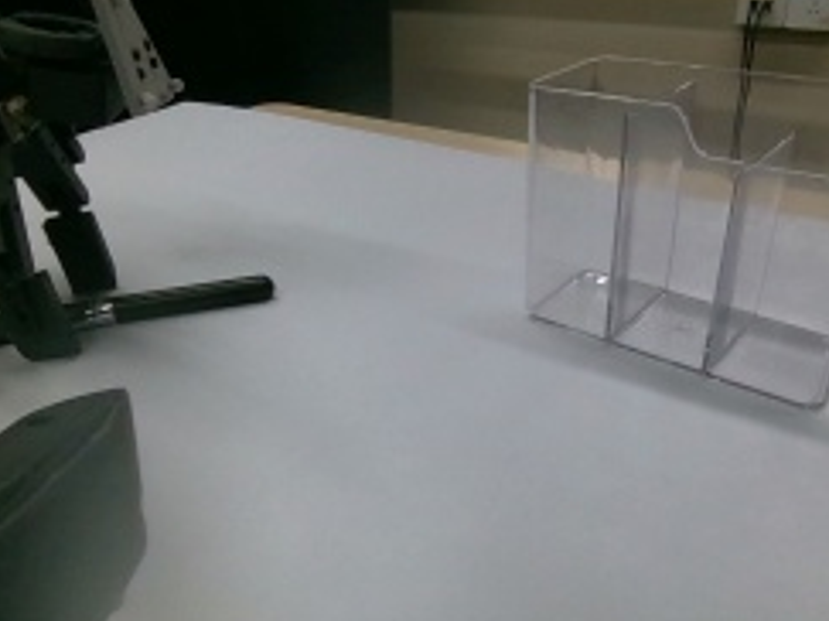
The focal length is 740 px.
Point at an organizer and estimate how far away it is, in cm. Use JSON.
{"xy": [718, 172], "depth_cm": 24.5}
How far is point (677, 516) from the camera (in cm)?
22.5
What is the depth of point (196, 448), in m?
0.265
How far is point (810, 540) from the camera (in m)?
0.215
